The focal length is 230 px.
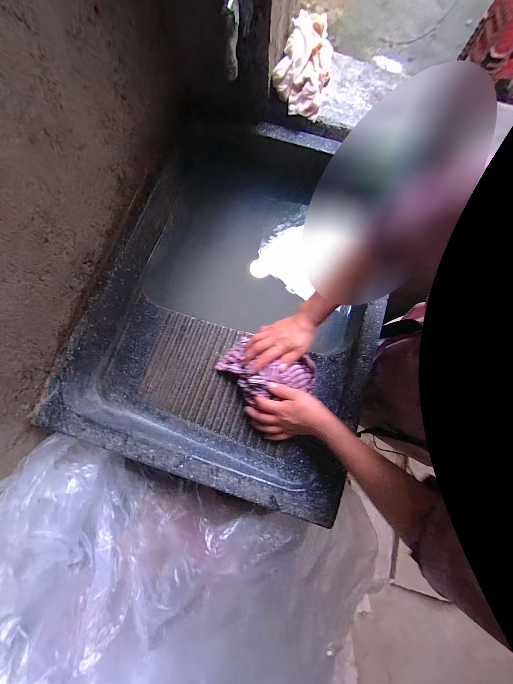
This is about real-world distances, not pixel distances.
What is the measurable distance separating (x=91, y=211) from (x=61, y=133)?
11.3 cm

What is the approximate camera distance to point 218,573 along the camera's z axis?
410 mm

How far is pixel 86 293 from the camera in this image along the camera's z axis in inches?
17.94

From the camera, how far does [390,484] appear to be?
30.1 cm

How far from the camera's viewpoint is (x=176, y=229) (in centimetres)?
61.1

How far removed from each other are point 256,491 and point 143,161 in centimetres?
71.2

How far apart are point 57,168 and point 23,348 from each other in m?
0.290

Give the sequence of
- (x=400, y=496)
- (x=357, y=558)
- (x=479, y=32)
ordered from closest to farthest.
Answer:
1. (x=400, y=496)
2. (x=357, y=558)
3. (x=479, y=32)

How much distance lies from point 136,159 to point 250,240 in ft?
1.186

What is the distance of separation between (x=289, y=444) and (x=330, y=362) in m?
0.180

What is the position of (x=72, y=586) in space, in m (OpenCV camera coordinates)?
(-0.325, 0.433, 0.405)

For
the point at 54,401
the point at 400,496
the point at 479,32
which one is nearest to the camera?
the point at 400,496

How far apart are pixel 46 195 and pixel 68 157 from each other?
0.069 meters

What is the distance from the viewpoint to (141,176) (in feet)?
1.668

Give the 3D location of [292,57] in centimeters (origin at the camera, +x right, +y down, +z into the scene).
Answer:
(7.5, -59.7, 48.1)

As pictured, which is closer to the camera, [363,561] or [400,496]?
[400,496]

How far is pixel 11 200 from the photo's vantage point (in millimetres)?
306

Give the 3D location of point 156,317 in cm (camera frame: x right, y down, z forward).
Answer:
(-24.0, -5.7, 54.8)

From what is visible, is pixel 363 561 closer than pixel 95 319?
No

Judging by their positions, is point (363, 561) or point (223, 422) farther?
point (363, 561)

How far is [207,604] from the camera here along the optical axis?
1.277 ft

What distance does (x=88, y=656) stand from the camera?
0.300 meters

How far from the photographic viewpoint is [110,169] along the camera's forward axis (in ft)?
1.418
